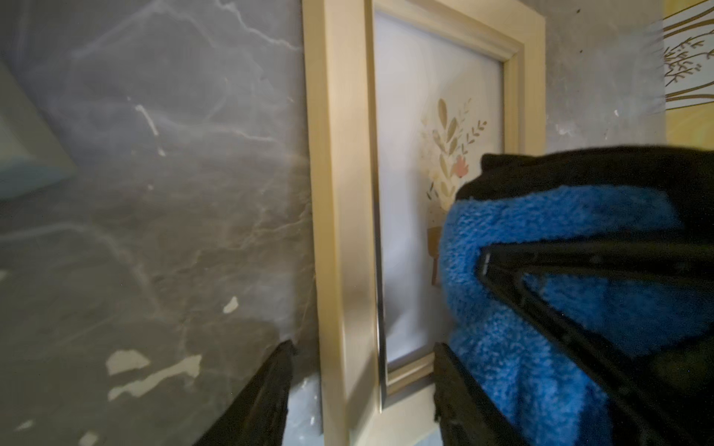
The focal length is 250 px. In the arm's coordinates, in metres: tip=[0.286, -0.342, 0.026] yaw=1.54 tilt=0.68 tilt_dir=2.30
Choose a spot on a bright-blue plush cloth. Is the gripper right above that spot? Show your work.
Bright-blue plush cloth: at (536, 411)
Where the gripper would land: (354, 354)
Error right in the picture ≈ 0.032 m
Error up in the picture ≈ -0.001 m
Picture right, in the arm's axes = (cos(yaw), sin(yaw)) = (cos(1.54), sin(1.54)) = (0.031, 1.000)
Picture up, in the arm's axes = (-sin(yaw), cos(yaw)) = (-1.000, 0.031)
Move = error right · picture right + error up · picture up = 0.032 · (0.031, 1.000) + (-0.001) · (-1.000, 0.031) = (0.002, 0.032) m
Goal = tip + move = (0.286, -0.342) + (0.002, 0.032) = (0.288, -0.310) m
Distance to move = √(0.002² + 0.032²) = 0.032 m
Lined up (within 0.02 m)? 0.032 ≥ 0.02, so no
